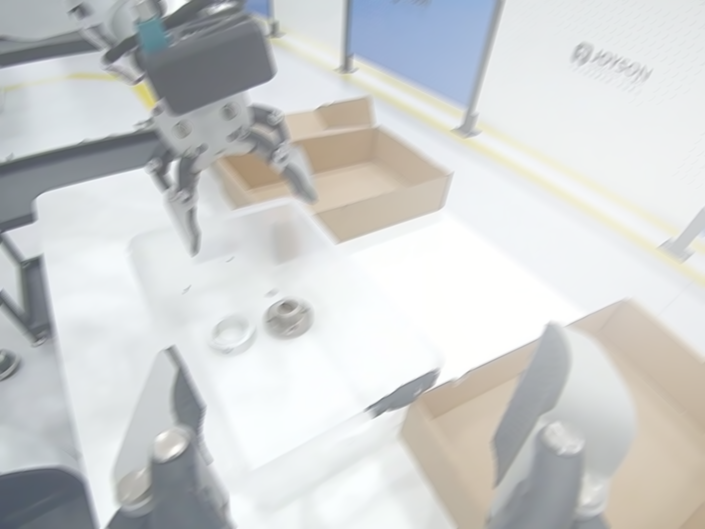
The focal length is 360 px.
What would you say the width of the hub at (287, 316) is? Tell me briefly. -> Around 2.2 inches across.
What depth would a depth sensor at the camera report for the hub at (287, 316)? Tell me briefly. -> Looks like 16.4 inches.
